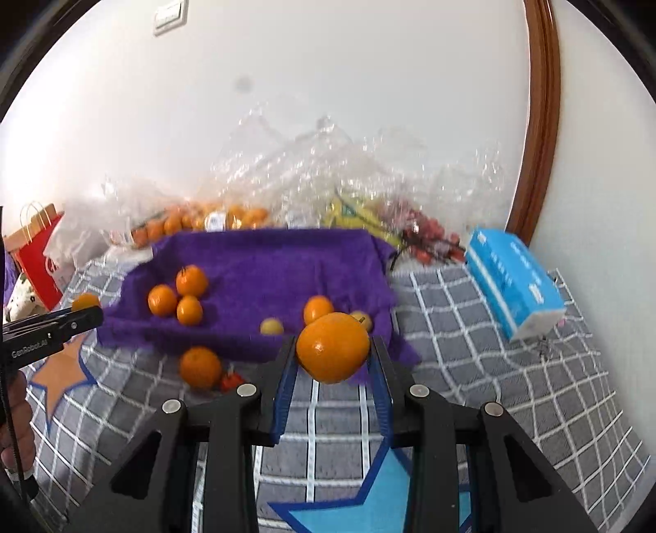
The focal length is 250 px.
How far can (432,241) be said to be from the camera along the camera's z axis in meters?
0.38

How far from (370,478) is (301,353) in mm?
133

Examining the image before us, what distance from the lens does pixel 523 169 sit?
0.41 meters

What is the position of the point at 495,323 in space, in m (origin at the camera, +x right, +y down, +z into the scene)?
(0.197, 0.053, 0.255)

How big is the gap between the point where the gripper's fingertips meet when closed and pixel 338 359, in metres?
0.03

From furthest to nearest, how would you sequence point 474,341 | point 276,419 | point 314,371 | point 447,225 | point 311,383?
point 447,225 → point 474,341 → point 311,383 → point 314,371 → point 276,419

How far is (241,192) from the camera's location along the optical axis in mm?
424

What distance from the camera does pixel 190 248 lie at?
36.9 centimetres

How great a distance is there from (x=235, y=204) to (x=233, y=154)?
9.6 centimetres

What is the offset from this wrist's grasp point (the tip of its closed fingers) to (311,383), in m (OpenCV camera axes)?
(-0.021, 0.060, 0.091)

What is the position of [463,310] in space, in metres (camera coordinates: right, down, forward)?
(0.161, 0.038, 0.281)

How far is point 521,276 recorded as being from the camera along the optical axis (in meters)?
0.24

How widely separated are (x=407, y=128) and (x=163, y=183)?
54.7cm

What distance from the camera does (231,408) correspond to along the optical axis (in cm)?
6.7

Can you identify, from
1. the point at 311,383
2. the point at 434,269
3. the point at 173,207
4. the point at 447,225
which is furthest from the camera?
the point at 173,207

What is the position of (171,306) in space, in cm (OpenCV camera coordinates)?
(-20.1, 3.4, 26.6)

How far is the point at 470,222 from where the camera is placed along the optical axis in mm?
455

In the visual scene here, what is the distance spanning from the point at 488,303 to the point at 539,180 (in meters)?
0.38

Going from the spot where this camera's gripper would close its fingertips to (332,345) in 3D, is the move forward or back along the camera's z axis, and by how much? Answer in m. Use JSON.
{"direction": "back", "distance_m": 0.027}

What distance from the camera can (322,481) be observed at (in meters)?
0.14

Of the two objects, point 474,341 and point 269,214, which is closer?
point 474,341

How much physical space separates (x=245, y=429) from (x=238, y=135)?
432 mm

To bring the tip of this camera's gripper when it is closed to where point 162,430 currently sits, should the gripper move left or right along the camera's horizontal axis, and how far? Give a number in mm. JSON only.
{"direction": "left", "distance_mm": 51}

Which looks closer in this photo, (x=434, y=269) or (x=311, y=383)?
(x=311, y=383)

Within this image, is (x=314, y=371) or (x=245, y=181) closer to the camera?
(x=314, y=371)

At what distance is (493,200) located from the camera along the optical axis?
469 mm

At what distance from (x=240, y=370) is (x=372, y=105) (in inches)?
18.44
